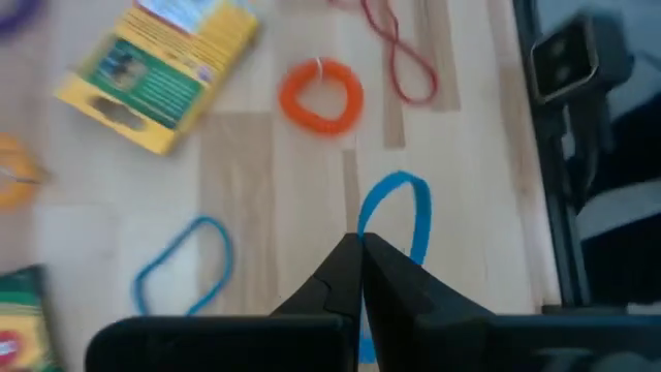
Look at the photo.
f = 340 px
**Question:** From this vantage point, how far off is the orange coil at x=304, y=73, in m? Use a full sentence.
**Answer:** The camera sees the orange coil at x=304, y=73 at a depth of 0.223 m.

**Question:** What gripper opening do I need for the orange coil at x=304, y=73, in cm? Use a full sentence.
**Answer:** Edge to edge, the orange coil at x=304, y=73 spans 5.5 cm.

